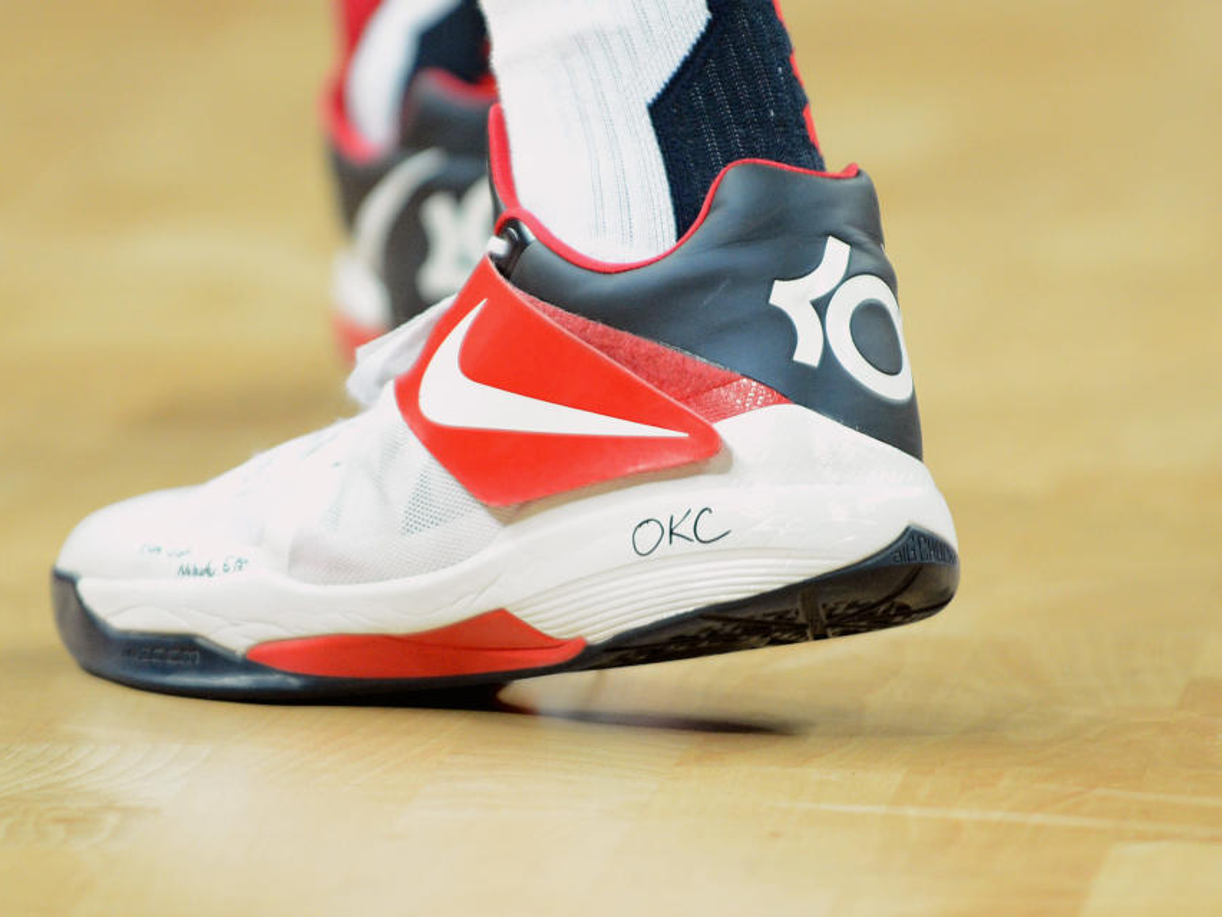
Query: Give me a length estimate for the basketball shoe near [555, 474].
Result: around 33.1 centimetres
Query: What is the distance between the camera and the rubber outsole near [683, 636]?
Result: around 99.4 centimetres
Query: Let me know the length of the rubber outsole near [683, 636].
Result: around 32.5 centimetres
Query: What distance is the basketball shoe near [555, 474] from the camera at?
Result: around 100.2 centimetres
Query: How long is the white midsole near [601, 548] at its longest point?
Result: around 31.0 centimetres
